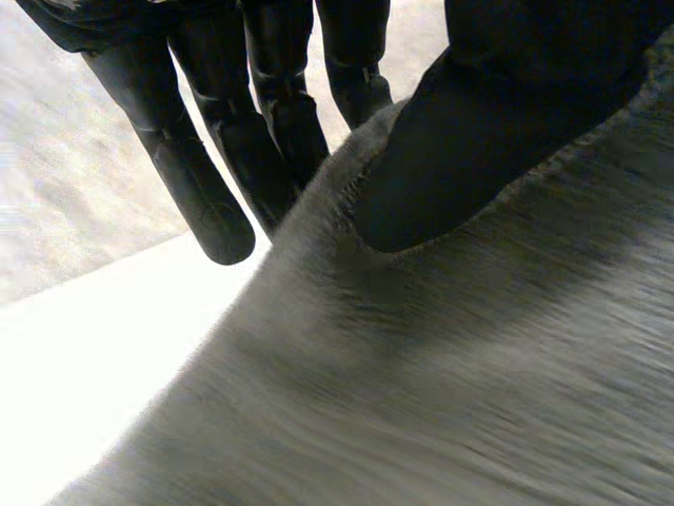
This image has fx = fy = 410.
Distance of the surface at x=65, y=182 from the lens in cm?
50.5
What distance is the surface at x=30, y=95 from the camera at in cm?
47.8
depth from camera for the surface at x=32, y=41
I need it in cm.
47.8
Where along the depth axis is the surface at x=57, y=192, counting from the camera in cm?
50.0
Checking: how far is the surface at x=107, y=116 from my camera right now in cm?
53.4
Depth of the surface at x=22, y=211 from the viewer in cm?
47.7
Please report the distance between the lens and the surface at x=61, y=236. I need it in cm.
50.3
